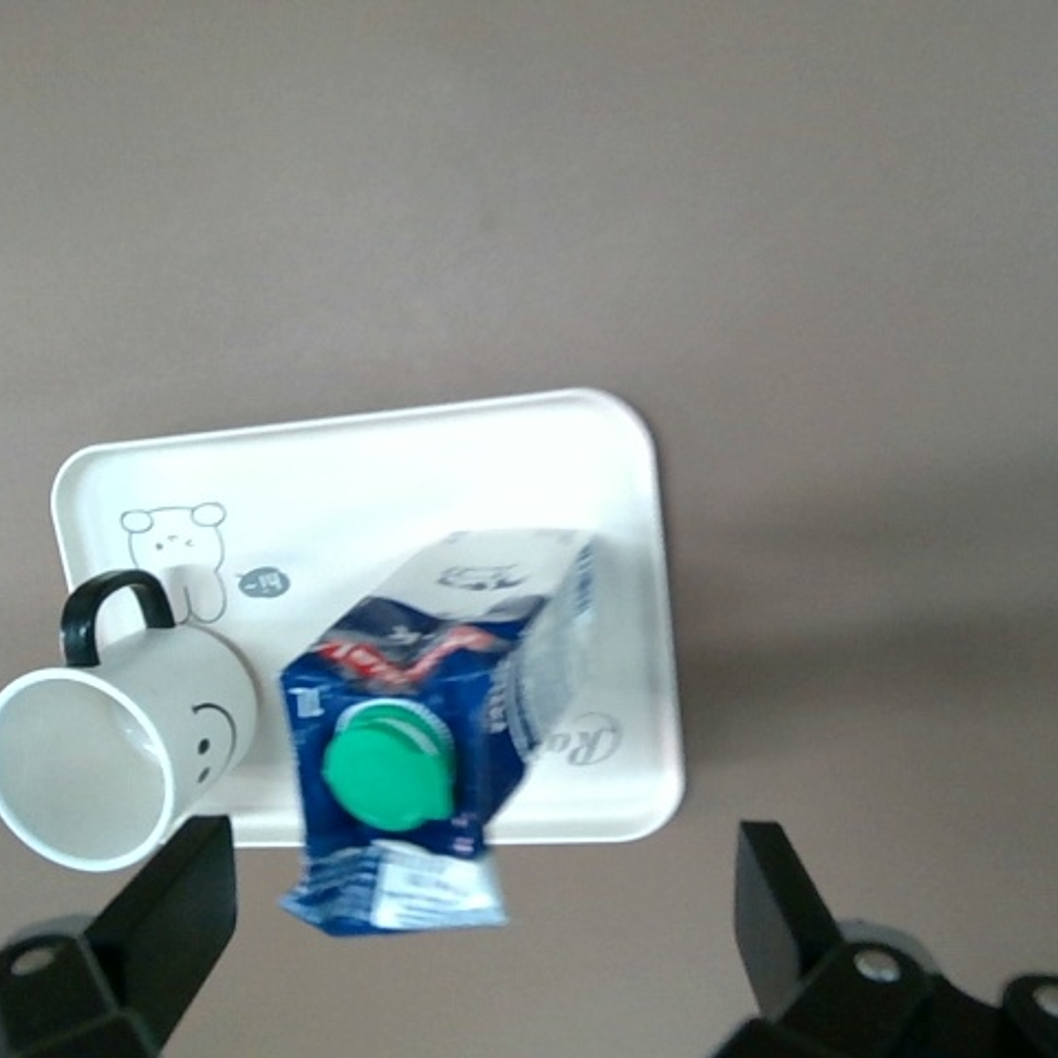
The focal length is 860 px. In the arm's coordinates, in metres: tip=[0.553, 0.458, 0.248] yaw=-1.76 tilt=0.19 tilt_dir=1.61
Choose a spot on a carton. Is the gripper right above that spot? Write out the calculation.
Carton: pixel (424, 728)
Spot straight below the gripper: (618, 576)
Error right in the picture ≈ -0.032 m
Error up in the picture ≈ 0.000 m
Picture right, in the arm's axes = (cos(yaw), sin(yaw)) = (cos(-1.76), sin(-1.76)) = (-0.188, -0.982)
Picture up, in the arm's axes = (-sin(yaw), cos(yaw)) = (0.982, -0.188)
Move = error right · picture right + error up · picture up = -0.032 · (-0.188, -0.982) + 0.000 · (0.982, -0.188) = (0.006, 0.031) m
Target = tip + move = (0.553, 0.458) + (0.006, 0.031) = (0.559, 0.489) m
Distance to move = √(0.006² + 0.031²) = 0.032 m
Lined up (within 0.02 m)? 0.032 ≥ 0.02, so no
